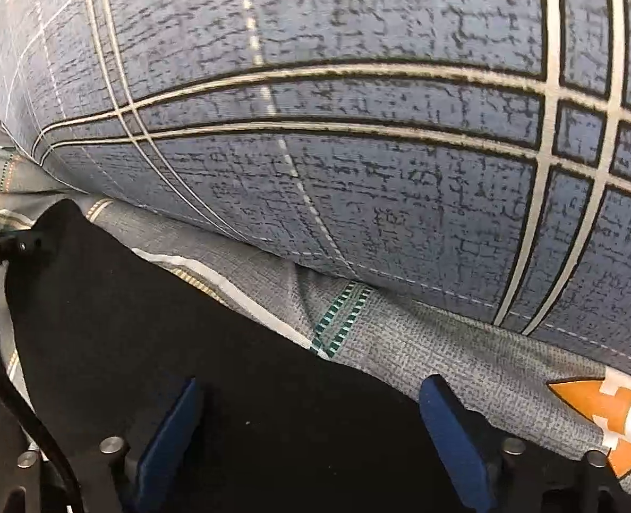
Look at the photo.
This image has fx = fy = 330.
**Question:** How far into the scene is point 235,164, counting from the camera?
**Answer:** approx. 4.5in

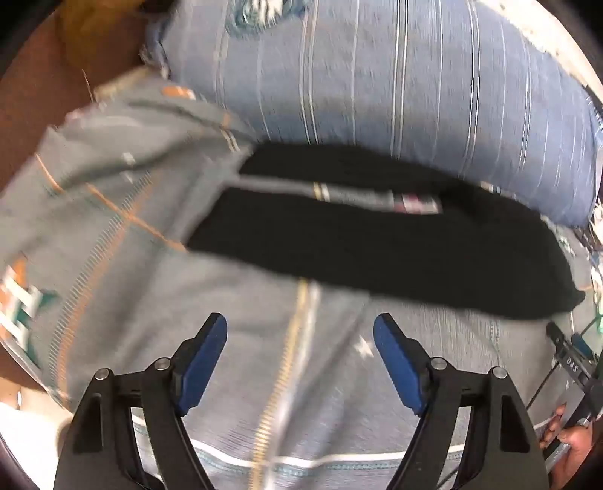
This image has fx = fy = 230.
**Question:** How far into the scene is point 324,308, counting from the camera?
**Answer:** approx. 8.1in

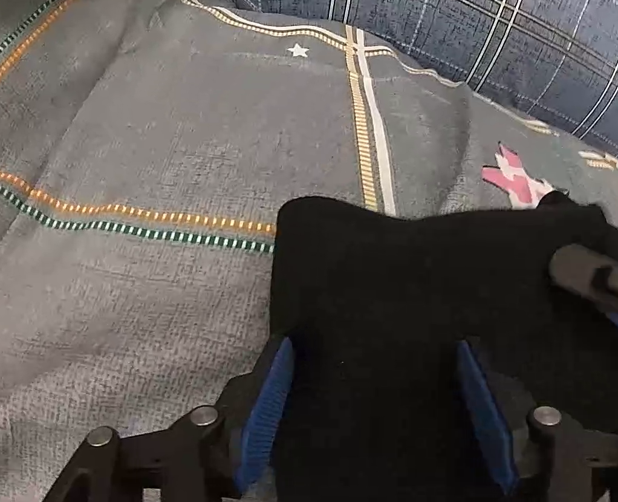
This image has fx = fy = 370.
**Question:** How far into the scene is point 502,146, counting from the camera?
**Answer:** approx. 9.9in

